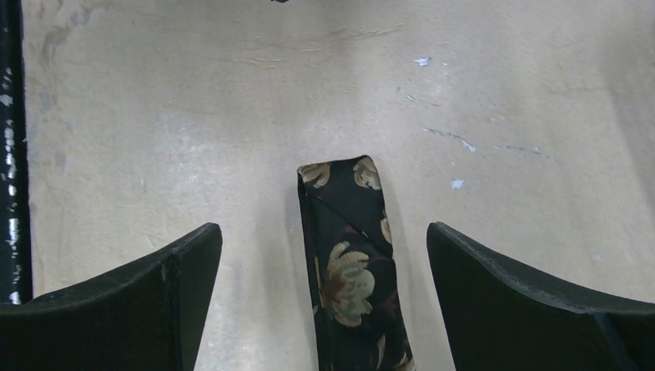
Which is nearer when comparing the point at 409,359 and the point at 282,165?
the point at 409,359

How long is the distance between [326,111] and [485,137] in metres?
0.087

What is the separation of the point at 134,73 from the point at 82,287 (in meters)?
0.160

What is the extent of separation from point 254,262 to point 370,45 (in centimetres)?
13.6

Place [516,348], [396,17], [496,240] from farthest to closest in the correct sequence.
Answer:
[396,17]
[496,240]
[516,348]

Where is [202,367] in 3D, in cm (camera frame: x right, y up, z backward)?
(-6.3, -9.2, -18.0)

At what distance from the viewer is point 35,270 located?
19.0 cm

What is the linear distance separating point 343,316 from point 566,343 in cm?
10.1

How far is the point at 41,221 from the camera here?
0.635 feet

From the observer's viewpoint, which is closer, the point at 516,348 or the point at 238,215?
the point at 516,348

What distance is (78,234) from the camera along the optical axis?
0.192 m

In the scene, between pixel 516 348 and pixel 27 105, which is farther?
pixel 27 105

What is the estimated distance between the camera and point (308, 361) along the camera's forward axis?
18.0 cm

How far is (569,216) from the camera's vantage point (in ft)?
0.622

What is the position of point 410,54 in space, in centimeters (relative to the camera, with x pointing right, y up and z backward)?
(4.6, 7.3, -20.5)

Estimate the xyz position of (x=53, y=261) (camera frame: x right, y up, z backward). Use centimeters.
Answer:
(-14.6, -4.0, -19.0)

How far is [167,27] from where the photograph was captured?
21.0 cm

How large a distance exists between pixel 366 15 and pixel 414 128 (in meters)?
0.072

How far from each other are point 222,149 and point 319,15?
9.5 centimetres

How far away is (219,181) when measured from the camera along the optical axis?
0.640ft

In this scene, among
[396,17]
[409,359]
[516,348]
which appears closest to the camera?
[516,348]

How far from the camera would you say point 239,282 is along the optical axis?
0.187 meters

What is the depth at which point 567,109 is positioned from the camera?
7.82 inches
